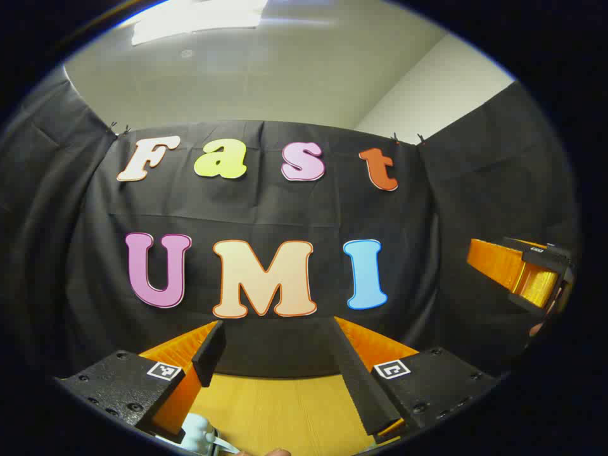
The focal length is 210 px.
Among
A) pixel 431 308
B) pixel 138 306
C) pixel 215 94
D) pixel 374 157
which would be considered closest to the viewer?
pixel 138 306

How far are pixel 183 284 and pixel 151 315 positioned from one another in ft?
0.715

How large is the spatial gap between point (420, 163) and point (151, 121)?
2788mm

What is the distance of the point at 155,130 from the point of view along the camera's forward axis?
77.0 cm

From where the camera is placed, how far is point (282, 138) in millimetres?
872

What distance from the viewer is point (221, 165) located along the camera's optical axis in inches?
29.90

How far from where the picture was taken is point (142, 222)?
1.962ft

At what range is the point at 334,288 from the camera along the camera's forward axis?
671mm

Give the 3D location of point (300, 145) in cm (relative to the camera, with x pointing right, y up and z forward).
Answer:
(-0.6, 43.1, 86.2)

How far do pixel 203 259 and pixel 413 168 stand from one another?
1123 mm

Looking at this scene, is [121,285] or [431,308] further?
[431,308]

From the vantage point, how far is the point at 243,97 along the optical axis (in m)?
1.624

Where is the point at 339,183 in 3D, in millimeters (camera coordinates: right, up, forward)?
(153, 208, 823)

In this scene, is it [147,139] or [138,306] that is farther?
[147,139]

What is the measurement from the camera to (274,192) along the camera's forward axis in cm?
76.1

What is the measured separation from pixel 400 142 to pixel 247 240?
1056mm

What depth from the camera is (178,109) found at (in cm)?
156.5

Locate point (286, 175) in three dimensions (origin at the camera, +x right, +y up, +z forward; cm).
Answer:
(-6.7, 24.1, 79.5)

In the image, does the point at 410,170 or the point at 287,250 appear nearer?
the point at 287,250

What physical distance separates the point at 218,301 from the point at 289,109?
2.185m

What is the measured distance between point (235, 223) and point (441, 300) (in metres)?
0.883

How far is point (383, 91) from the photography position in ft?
5.039

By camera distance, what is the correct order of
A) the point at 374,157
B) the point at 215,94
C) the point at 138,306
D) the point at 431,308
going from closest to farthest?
the point at 138,306
the point at 431,308
the point at 374,157
the point at 215,94
